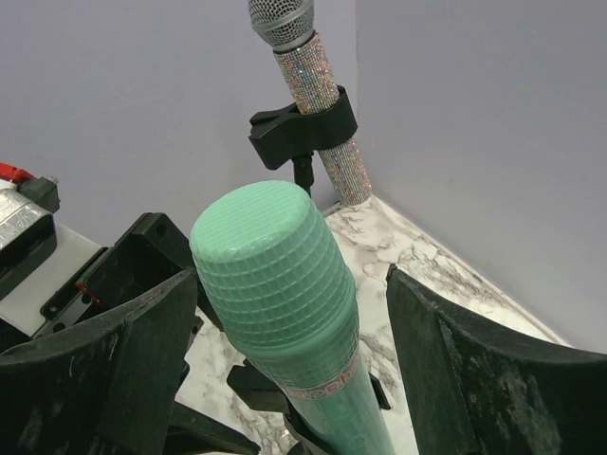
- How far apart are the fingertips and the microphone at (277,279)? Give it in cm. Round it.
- Something like 5 centimeters.
